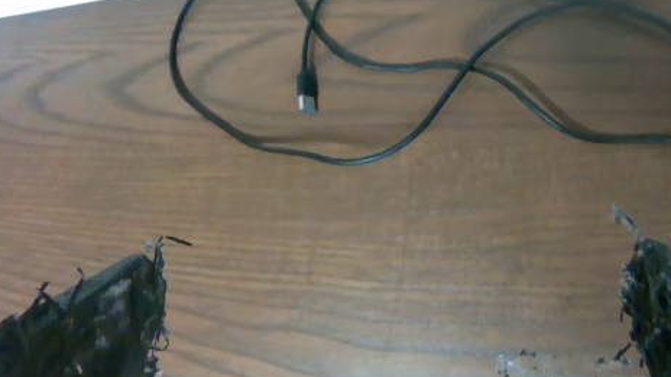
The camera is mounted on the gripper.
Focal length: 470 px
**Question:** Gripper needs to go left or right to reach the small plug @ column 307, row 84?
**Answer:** Left.

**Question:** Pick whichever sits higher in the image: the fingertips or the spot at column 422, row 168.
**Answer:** The spot at column 422, row 168 is higher in the image.

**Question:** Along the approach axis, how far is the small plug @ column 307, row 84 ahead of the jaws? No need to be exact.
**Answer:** Estimated 275 mm.

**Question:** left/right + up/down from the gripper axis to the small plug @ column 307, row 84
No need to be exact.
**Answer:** You'd move 58 mm to the left and 54 mm down.

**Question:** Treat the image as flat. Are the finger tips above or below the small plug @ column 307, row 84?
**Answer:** The finger tips appear below the small plug @ column 307, row 84 in the image.

